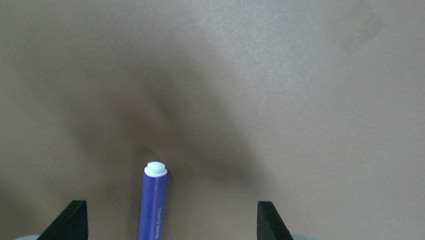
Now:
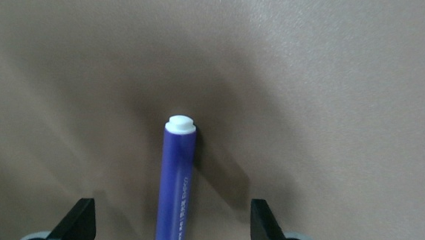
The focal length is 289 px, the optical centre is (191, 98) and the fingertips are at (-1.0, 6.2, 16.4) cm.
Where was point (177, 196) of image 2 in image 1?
[153, 224]
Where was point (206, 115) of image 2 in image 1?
[175, 160]
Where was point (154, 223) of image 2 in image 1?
out of view
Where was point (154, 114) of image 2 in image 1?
[134, 152]
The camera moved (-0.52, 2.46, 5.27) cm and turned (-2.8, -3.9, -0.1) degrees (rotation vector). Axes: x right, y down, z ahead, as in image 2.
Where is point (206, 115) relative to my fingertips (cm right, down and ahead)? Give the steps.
Match in image 1: (175, 160)
Lens distortion: small
Corrected for the turn = (175, 160) rotated by (2.8, 3.9, 0.1) degrees = (195, 145)
Shift in y = 145 - 115 = 30 px
Pixels from centre = 145 - 98 = 47 px
Depth = (focal length × move down - pixels from centre × move ahead) / shift = (289 × 2.46 - 47 × 5.27) / 30 = (710.94 - 247.69) / 30 = 463.25 / 30 = 15.4 cm
Right of the camera = (x - centre x) × depth / focal length = (206 - 191) × 15.4 / 289 = 0.8 cm
Down from the camera = (y - centre y) × depth / focal length = (115 - 98) × 15.4 / 289 = 0.9 cm
From the fingertips = (right, down, depth) - fingertips = (0.8, 0.9, 15.4) - (-1.0, 6.2, 16.4) = (1.8, -5.3, -1.0) cm
Is that point where the fingertips would close? no
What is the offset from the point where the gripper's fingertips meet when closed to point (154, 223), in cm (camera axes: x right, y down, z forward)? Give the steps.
Match in image 1: out of view, so can't triangulate
Estimated depth ≈ 16.1 cm
Right of the camera = (x - centre x) × depth / focal length = (154 - 191) × 16.1 / 289 = -2.1 cm
Down from the camera = (y - centre y) × depth / focal length = (223 - 98) × 16.1 / 289 = 7.0 cm
From the fingertips = (right, down, depth) - fingertips = (-2.1, 7.0, 16.1) - (-1.0, 6.2, 16.4) = (-1.1, 0.8, -0.3) cm
Is that point where the fingertips would close? yes
